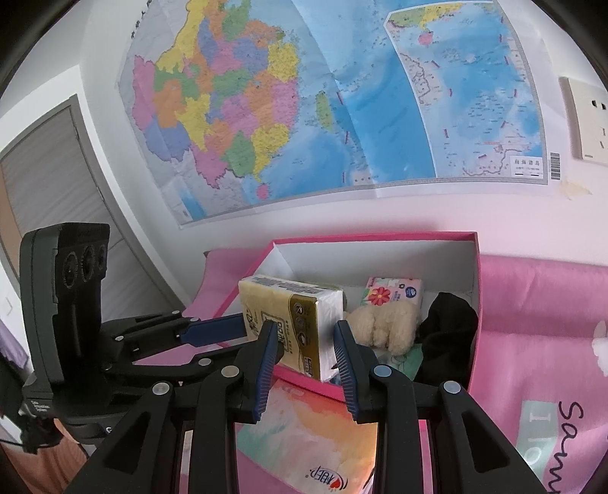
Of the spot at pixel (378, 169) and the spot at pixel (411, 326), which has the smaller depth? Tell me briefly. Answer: The spot at pixel (411, 326).
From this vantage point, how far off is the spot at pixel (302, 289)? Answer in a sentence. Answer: I'd estimate 12.6 cm.
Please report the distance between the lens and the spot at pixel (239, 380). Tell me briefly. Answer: Looks like 7.5 cm.
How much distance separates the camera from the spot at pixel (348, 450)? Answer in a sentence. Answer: Its depth is about 13.4 cm.
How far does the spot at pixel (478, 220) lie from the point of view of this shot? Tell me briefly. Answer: Close to 20.7 cm.
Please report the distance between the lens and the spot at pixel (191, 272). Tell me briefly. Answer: Looks like 100.8 cm.
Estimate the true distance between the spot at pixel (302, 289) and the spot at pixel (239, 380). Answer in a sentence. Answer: It comes to 6.3 cm.
